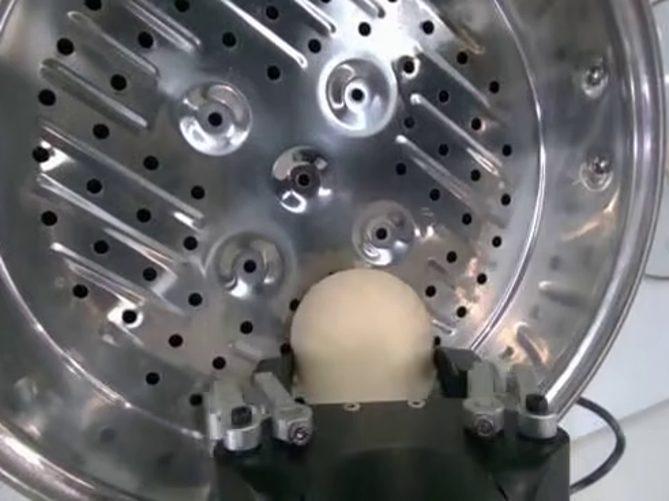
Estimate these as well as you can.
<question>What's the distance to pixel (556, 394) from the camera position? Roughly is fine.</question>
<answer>Approximately 20 cm</answer>
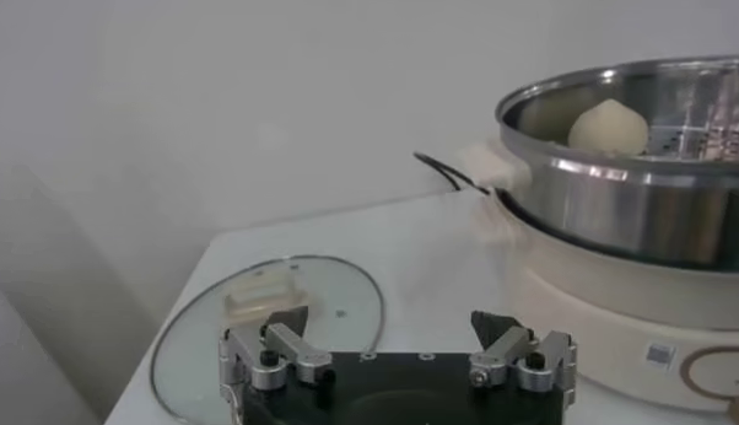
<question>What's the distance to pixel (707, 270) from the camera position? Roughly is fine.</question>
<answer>Approximately 25 cm</answer>
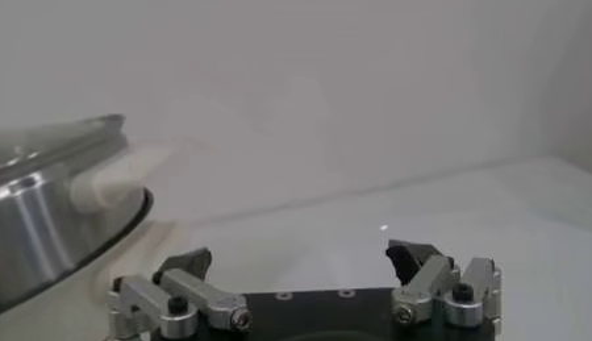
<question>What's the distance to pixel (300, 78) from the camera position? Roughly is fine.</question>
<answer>Approximately 62 cm</answer>
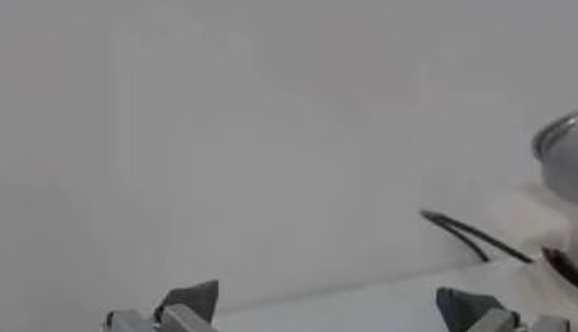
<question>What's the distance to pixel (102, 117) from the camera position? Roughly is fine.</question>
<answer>Approximately 69 cm</answer>
